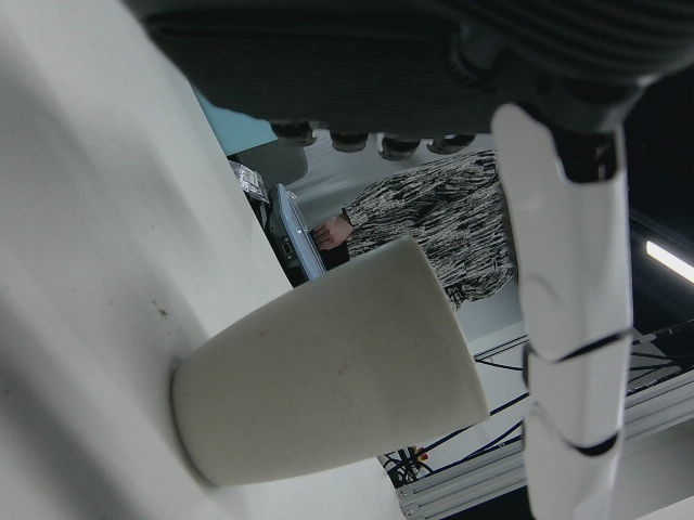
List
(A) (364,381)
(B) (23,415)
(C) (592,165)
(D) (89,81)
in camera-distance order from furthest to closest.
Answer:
1. (D) (89,81)
2. (A) (364,381)
3. (B) (23,415)
4. (C) (592,165)

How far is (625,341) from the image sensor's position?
81 millimetres

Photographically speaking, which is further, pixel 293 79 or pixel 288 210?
pixel 288 210

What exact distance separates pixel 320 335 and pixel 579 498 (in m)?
0.092

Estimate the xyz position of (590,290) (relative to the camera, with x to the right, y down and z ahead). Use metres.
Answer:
(0.038, 0.005, 0.078)

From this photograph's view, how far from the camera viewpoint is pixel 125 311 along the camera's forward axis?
0.180 meters

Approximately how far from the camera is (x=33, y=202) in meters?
0.152

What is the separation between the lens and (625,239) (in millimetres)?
77

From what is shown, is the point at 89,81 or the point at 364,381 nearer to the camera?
the point at 364,381

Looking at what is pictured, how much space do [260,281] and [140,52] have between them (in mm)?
192

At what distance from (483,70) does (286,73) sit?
3.1 centimetres

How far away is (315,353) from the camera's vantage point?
17.0 cm

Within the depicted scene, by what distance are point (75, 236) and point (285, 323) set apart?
76 millimetres

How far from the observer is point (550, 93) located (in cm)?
6.9

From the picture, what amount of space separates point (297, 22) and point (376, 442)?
0.142m

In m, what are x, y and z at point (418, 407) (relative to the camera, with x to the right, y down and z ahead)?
(0.023, 0.050, 0.167)

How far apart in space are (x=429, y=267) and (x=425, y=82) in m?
0.099

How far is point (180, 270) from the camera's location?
0.251 metres

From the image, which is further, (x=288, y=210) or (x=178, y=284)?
(x=288, y=210)

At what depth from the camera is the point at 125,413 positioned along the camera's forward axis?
0.511 feet

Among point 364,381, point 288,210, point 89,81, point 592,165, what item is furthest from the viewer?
point 288,210

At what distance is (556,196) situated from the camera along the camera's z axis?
0.074 meters

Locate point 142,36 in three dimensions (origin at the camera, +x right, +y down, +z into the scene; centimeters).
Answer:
(-15.0, -16.1, 36.3)
